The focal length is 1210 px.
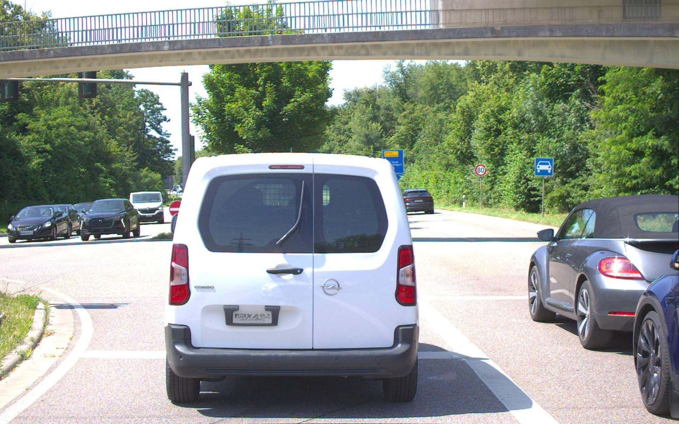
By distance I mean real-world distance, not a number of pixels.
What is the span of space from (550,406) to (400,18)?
28.3m

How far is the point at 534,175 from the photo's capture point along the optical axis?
6547 cm

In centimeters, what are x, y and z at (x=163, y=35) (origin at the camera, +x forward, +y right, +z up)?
(3821, -548, 541)

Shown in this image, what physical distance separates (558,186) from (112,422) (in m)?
51.8

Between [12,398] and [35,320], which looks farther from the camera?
[35,320]

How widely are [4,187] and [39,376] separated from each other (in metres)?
63.7

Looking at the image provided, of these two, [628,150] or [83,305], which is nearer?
[83,305]

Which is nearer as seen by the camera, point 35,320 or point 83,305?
point 35,320

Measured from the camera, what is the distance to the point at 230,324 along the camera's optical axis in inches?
315

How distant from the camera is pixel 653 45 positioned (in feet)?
115

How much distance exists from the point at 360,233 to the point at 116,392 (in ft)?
7.97

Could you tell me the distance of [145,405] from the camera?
861 centimetres

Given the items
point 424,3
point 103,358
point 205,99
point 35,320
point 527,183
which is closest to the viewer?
point 103,358

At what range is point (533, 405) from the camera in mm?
8757

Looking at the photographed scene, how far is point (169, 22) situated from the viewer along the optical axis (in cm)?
3828

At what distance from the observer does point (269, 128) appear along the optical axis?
158 ft

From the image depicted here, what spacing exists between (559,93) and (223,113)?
60.9ft

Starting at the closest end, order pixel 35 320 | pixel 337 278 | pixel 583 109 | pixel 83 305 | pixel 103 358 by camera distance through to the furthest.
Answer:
pixel 337 278, pixel 103 358, pixel 35 320, pixel 83 305, pixel 583 109

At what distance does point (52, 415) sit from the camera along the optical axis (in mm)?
8204

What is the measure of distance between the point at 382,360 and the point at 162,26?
3167cm

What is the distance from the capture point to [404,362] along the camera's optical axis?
784 cm

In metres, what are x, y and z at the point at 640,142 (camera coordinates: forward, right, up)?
(45.96, 11.52, 2.46)

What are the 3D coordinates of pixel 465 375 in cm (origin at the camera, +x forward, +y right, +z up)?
(1011, 107, -139)
